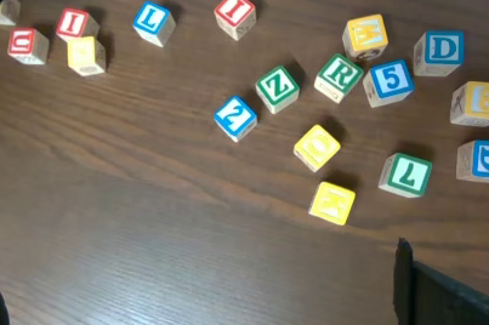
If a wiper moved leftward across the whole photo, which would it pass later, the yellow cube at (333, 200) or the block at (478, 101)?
the yellow cube
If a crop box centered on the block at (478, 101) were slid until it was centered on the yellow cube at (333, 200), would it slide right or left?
left
